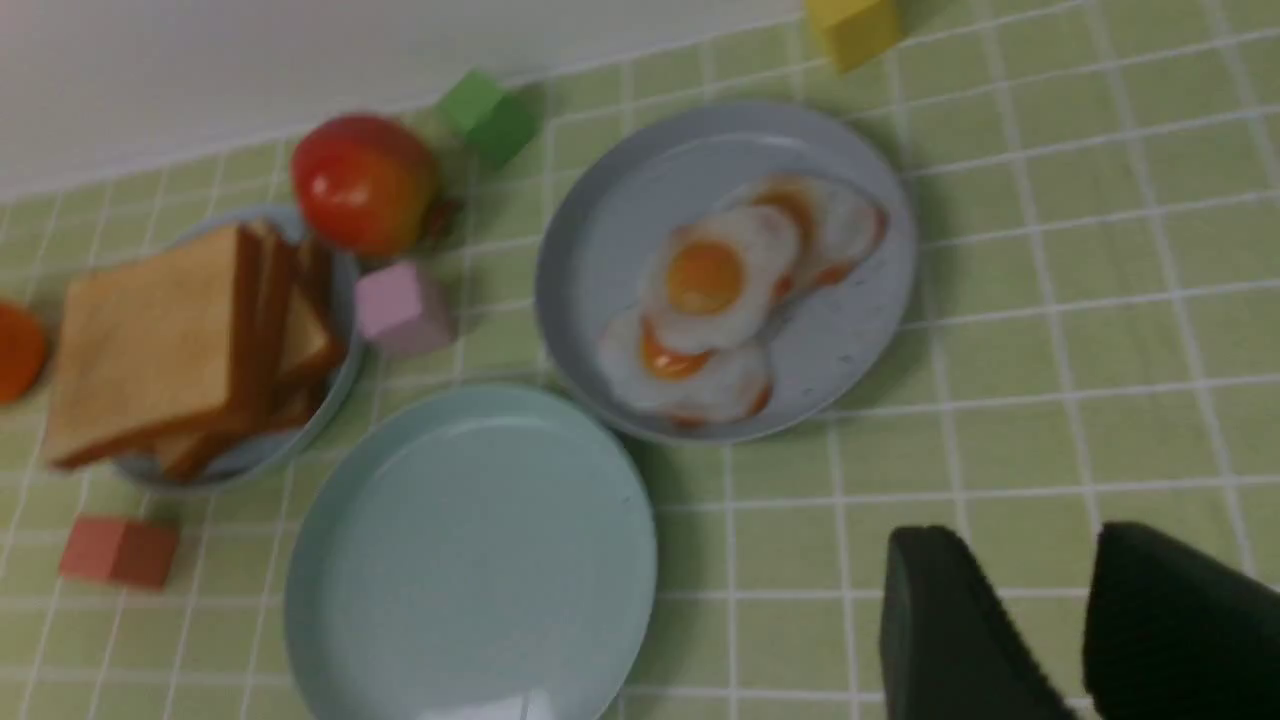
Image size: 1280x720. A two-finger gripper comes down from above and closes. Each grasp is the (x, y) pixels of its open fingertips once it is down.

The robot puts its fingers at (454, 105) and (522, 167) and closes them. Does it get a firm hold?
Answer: Yes

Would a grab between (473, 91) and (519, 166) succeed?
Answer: Yes

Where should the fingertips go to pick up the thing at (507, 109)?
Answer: [[435, 128], [558, 133]]

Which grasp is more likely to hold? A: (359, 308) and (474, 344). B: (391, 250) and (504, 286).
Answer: A

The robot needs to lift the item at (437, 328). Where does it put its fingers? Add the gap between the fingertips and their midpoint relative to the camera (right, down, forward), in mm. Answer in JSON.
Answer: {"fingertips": [[378, 384], [477, 286]], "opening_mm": 73, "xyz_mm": [-122, -22, 480]}

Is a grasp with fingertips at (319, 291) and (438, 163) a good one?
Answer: No

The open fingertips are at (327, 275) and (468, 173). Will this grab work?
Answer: No

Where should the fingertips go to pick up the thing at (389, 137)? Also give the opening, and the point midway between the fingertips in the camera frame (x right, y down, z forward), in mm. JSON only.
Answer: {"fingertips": [[307, 244], [428, 124]], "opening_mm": 90, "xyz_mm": [-154, -102, 482]}

